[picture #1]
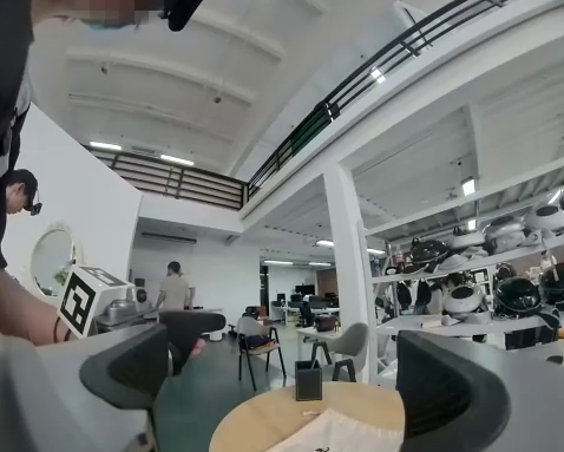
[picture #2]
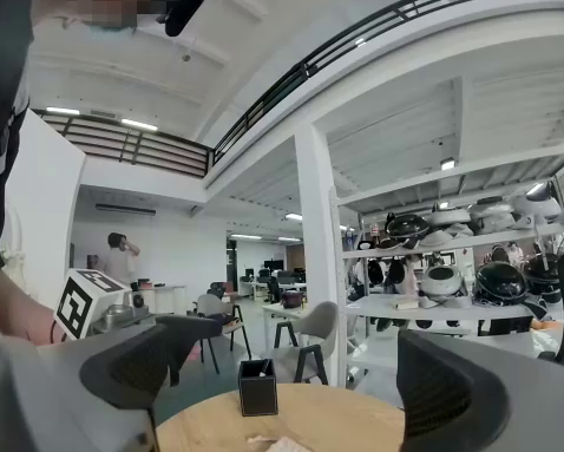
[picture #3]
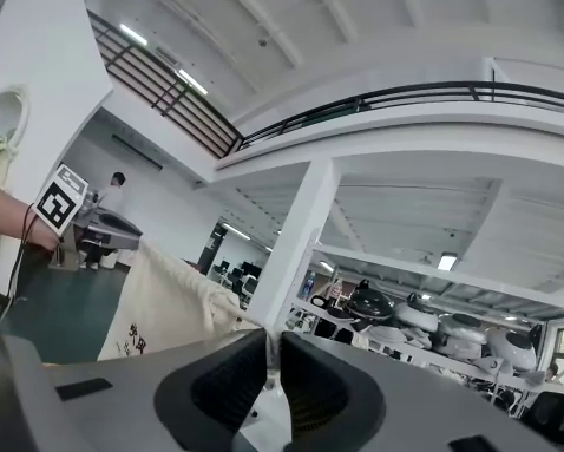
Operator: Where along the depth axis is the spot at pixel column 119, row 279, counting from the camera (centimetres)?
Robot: 263 cm
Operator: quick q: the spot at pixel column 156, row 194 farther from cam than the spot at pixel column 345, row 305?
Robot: Yes
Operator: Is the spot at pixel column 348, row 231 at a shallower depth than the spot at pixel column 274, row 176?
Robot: No
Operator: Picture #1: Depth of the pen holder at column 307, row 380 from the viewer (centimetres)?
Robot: 47 cm
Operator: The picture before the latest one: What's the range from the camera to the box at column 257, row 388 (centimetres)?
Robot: 31 cm
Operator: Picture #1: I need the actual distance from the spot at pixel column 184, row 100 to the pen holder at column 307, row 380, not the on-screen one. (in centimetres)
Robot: 619 cm
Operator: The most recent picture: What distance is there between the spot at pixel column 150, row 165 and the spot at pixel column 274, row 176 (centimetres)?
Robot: 309 cm
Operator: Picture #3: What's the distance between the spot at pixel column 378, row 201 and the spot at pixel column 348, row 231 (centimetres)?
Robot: 112 cm
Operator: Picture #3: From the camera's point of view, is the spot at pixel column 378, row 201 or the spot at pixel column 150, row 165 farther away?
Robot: The spot at pixel column 150, row 165
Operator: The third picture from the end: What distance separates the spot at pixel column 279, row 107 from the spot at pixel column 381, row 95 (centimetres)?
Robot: 289 cm
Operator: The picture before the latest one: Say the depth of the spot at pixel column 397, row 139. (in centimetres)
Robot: 206 cm
